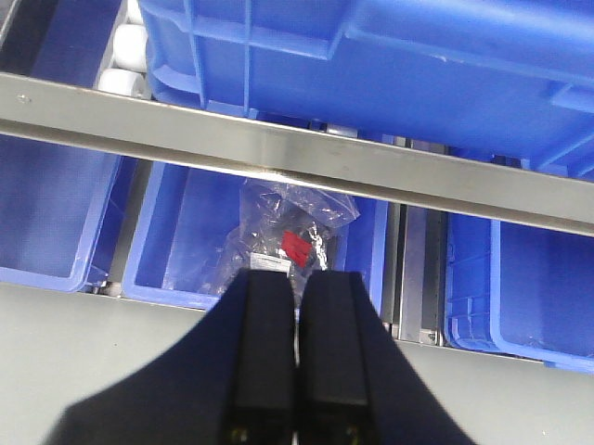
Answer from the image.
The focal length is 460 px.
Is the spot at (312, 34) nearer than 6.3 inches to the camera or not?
No.
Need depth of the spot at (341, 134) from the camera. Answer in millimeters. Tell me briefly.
The spot at (341, 134) appears at a camera distance of 294 millimeters.
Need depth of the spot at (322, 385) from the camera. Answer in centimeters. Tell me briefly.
Measured from the camera, the spot at (322, 385) is 8.0 centimeters away.
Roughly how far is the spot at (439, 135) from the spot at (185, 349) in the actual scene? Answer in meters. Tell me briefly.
The 3D distance between the spot at (439, 135) and the spot at (185, 349) comes to 0.268 meters.
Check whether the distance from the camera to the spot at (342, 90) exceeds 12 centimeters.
Yes.
